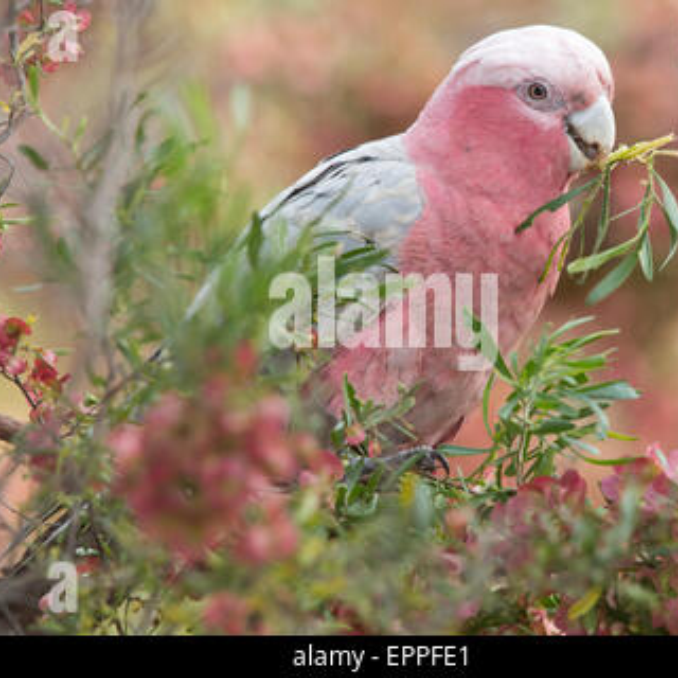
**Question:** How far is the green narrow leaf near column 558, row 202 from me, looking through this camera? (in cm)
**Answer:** The camera is 58.2 cm from the green narrow leaf near column 558, row 202.

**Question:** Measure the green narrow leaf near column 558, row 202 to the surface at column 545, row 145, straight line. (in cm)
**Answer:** Estimated: 9.1 cm.

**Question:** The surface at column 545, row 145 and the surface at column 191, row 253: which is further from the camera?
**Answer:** It's the surface at column 545, row 145.

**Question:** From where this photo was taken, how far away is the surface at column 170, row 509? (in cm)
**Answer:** Roughly 42.1 cm from the viewpoint.

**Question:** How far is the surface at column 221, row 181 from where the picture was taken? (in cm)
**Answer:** 44.8 cm, roughly.

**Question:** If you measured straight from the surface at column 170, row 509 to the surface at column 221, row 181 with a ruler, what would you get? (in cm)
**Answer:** About 9.6 cm apart.

